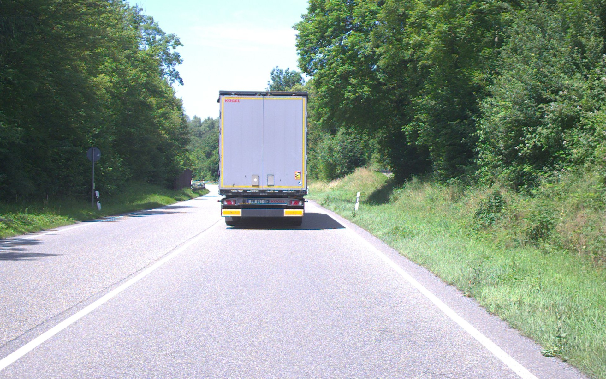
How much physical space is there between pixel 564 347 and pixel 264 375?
8.98 ft

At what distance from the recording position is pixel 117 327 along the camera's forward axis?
433 inches

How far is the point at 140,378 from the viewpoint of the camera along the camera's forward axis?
26.8 ft

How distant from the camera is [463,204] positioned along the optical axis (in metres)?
38.1

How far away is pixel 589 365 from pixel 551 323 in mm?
1821

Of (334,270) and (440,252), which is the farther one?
(440,252)

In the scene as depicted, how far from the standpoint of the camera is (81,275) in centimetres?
1658

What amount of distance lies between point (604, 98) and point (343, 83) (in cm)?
3020

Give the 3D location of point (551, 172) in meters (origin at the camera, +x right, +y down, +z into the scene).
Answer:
(6.84, -0.36, 29.56)

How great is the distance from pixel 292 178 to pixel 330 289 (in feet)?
50.9

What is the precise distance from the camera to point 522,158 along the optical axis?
33.1 meters

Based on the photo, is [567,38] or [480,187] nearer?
[567,38]

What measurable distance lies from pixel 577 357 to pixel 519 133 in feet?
76.8

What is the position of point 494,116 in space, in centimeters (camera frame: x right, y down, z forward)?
(652, -231, 3639)

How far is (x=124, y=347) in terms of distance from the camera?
9.74 metres

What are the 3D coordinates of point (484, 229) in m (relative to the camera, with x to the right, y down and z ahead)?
(5.03, 1.19, 29.61)

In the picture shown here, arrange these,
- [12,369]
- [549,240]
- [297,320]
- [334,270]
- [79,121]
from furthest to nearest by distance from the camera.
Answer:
[79,121]
[549,240]
[334,270]
[297,320]
[12,369]

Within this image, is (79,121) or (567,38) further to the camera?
(79,121)

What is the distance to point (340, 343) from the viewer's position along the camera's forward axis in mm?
10092

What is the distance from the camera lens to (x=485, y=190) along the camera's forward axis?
35603 millimetres

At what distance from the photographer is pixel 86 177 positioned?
56.1 m

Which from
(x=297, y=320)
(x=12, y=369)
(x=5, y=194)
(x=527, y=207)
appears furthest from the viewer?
(x=5, y=194)

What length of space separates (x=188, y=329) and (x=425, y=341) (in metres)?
2.37
